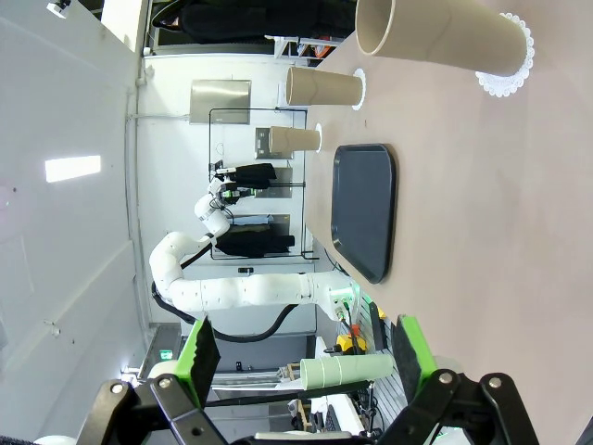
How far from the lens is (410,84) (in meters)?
0.48

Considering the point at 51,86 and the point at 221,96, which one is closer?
the point at 51,86

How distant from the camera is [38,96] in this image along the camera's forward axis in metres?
1.65

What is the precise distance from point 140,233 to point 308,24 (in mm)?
3389

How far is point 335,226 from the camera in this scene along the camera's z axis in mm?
889

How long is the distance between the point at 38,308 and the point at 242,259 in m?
2.89

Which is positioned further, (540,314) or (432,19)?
(540,314)

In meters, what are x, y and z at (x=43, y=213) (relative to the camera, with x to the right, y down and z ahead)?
(-1.816, -0.133, 1.892)

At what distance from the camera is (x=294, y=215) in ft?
14.69

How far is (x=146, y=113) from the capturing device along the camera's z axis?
3868 mm

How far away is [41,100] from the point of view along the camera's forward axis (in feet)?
5.56

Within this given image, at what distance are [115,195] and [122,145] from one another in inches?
25.05

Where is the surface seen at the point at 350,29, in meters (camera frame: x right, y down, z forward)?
(0.385, -1.479, 2.104)

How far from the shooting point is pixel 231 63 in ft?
13.09

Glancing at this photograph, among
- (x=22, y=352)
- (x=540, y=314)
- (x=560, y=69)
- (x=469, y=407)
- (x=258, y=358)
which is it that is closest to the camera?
(x=469, y=407)

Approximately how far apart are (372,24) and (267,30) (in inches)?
86.58

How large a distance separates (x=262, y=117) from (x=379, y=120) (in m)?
3.88

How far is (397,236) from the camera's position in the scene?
0.55 m

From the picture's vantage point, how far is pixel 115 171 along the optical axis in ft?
11.08

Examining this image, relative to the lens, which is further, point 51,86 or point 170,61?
point 170,61

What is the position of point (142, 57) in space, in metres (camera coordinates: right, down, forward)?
(-2.028, -2.283, 3.609)

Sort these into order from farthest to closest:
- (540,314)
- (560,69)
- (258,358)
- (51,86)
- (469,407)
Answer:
(258,358), (51,86), (540,314), (560,69), (469,407)

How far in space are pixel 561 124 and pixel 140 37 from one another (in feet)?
14.95
